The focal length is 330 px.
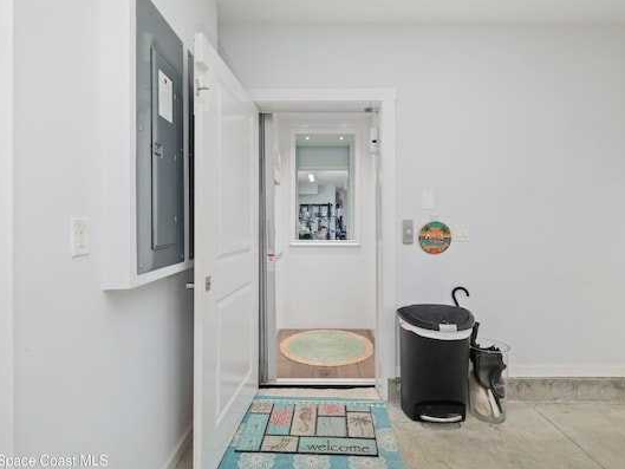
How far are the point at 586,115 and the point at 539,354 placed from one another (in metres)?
1.66

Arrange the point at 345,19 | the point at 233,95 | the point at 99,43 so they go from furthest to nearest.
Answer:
the point at 345,19 → the point at 233,95 → the point at 99,43

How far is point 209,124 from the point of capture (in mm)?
1470

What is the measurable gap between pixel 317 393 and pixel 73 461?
158 centimetres

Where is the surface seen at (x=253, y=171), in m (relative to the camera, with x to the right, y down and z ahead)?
(-0.39, -0.42, 2.23)

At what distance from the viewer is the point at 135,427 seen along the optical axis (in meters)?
1.31

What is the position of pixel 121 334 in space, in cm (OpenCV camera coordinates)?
(-67, 35, 121)

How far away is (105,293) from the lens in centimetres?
113

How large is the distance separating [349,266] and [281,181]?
1175mm

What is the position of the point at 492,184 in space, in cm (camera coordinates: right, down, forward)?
(122, -34, 221)

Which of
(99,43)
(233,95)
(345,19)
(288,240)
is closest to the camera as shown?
(99,43)

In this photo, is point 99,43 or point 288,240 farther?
point 288,240

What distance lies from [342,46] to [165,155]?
147cm

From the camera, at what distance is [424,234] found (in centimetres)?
222

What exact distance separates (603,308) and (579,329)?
211mm

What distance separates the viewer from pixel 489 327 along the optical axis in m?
2.24

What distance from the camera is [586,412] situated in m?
2.07

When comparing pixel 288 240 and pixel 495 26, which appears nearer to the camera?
pixel 495 26

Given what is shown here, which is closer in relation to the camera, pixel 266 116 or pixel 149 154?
pixel 149 154

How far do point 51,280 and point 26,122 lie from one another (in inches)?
15.8

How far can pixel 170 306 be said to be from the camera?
158 centimetres

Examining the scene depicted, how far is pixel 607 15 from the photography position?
2050 mm

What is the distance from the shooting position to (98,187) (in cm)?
110
